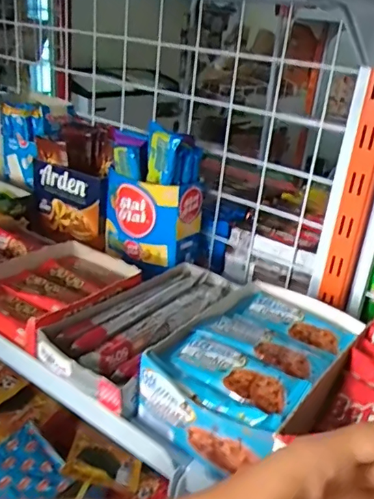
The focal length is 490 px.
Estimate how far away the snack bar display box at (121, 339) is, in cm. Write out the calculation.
Endpoints: (194, 265), (87, 395)
Actual size ≈ 18.6 cm
Size in the image = √((194 − 87)² + (395 − 265)²) = 168 px
Depth = focal length × actual size ÷ size in the image = 490 × 18.6 ÷ 168 = 54.2 cm
